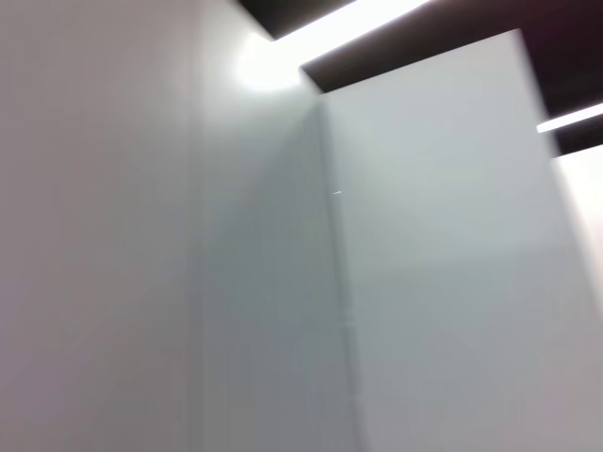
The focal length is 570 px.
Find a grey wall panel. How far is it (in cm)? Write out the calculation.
Position in the image: (424, 283)
Opposite edges: (342, 267), (575, 239)
Apparent size = sqrt((575 - 342)**2 + (267 - 239)**2) = 235 px
Actual size ~ 39.2 cm
Depth = focal length * actual size / apparent size = 570 * 39.2 / 235 = 95.1 cm
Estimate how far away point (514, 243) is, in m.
0.92
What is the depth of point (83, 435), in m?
0.52
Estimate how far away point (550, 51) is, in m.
2.58
